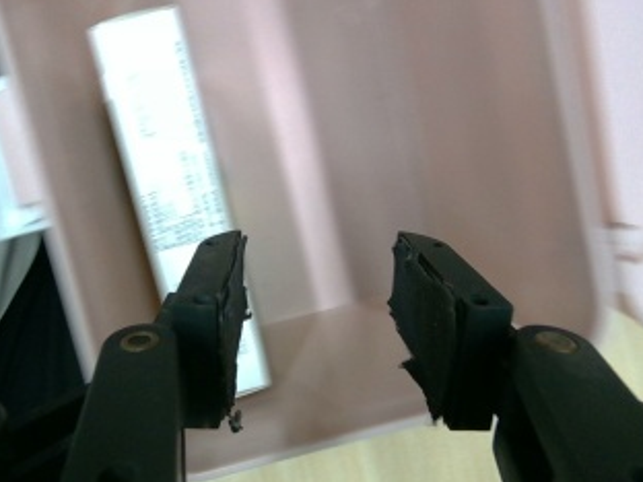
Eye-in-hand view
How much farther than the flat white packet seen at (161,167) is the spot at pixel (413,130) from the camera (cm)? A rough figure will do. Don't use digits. Ten centimetres
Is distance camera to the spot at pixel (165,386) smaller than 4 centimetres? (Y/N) N
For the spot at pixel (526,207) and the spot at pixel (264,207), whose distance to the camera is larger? The spot at pixel (264,207)
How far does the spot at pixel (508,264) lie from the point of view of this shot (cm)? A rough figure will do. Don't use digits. Eighteen centimetres
